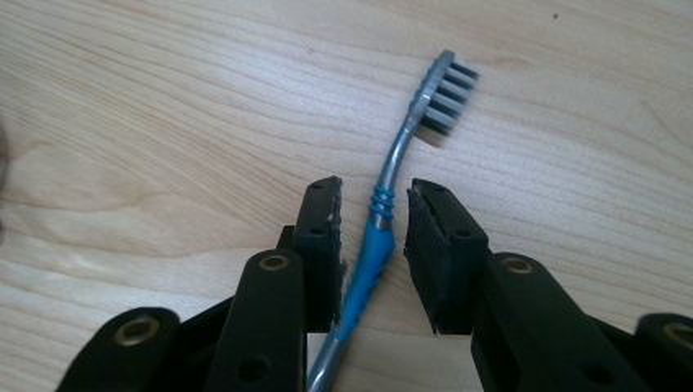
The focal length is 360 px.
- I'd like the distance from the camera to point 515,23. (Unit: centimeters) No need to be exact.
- Around 14 cm.
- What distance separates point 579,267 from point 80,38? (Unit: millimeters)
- It's about 211 mm.
